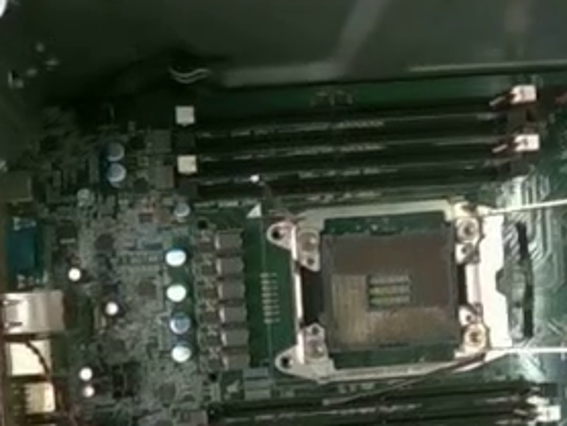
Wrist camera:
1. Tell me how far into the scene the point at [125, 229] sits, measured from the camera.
34.9 cm
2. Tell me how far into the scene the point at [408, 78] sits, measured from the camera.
36.4 cm
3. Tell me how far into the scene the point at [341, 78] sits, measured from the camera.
36.0 cm
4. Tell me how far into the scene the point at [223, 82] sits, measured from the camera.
35.3 cm
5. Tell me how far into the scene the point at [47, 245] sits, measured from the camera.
34.4 cm
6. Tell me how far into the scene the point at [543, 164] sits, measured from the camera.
36.5 cm
